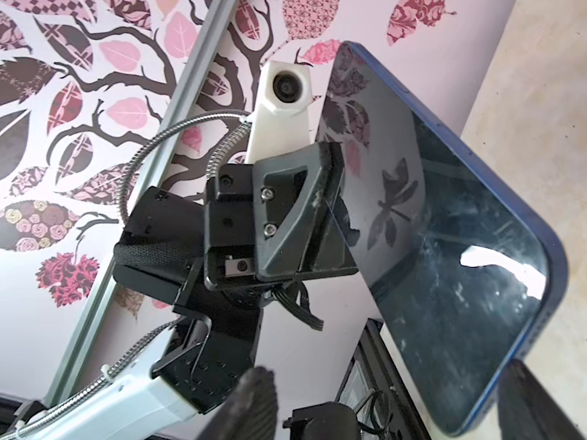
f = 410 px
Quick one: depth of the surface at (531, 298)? 0.087 meters
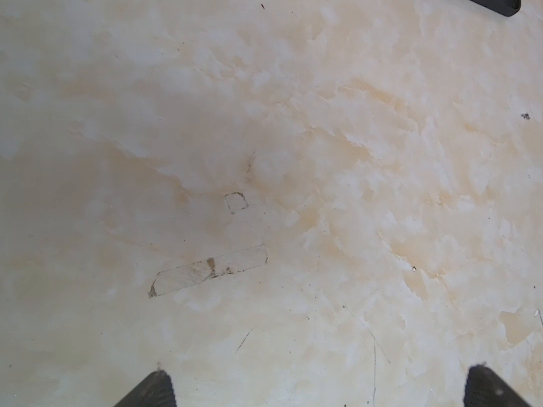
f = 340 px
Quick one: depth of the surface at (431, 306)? 0.245 meters
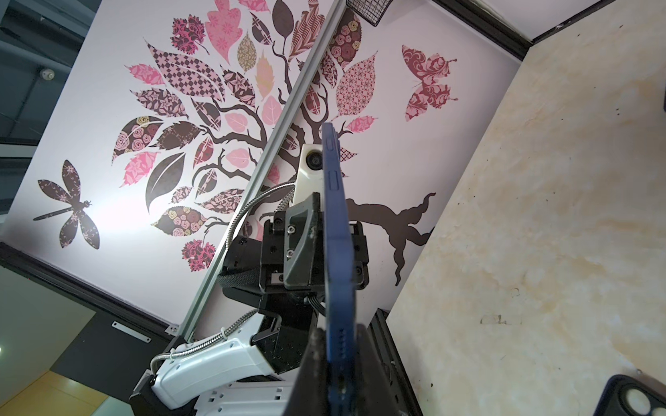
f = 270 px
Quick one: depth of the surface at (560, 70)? 0.462 meters
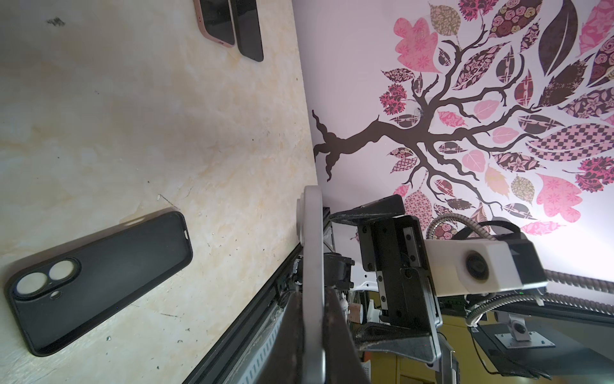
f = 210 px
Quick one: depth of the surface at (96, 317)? 0.213 meters
